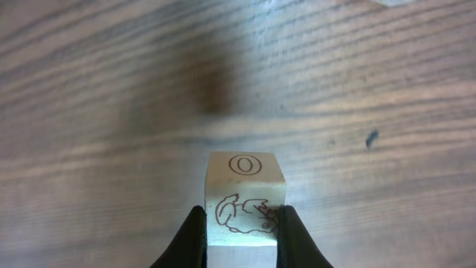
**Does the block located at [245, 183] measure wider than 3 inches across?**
no

